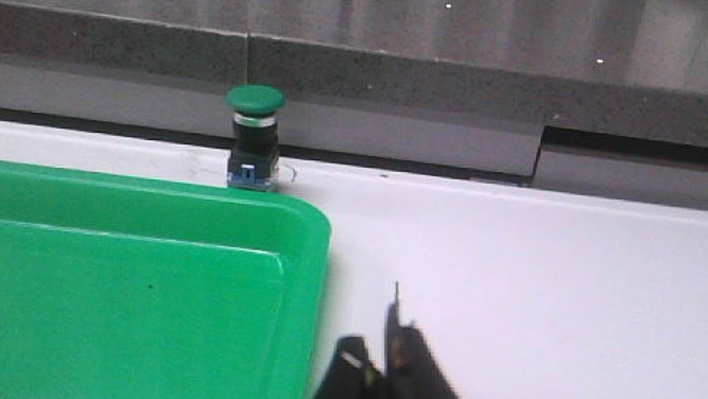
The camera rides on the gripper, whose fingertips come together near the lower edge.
jaw tip to the green tray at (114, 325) distance = 0.280m
end effector lateral offset to the green button = 0.080m left
gripper advance to level with the green button = 0.352m
